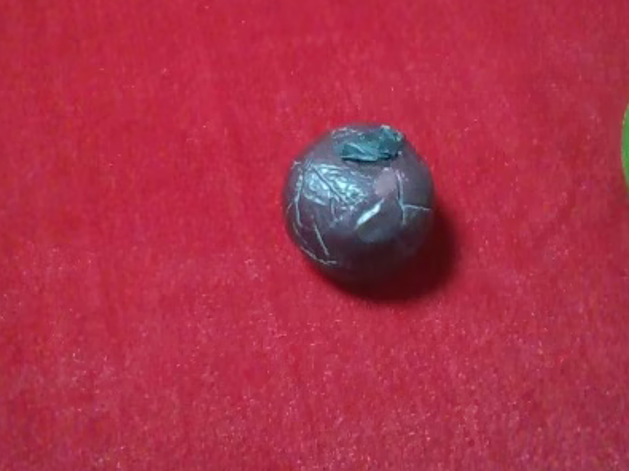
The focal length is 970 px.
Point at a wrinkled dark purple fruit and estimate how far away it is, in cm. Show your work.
Location: (359, 194)
Endpoints: (300, 247), (420, 157)
Apparent size = sqrt((420 - 300)^2 + (247 - 157)^2) = 150 px
True size: about 5.9 cm
Distance = focal length * true size / apparent size = 970 * 5.9 / 150 = 38.2 cm
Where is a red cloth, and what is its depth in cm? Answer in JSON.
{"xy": [58, 59], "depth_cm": 47.5}
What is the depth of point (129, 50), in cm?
47.6
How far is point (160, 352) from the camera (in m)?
0.390
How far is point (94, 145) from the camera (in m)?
0.449
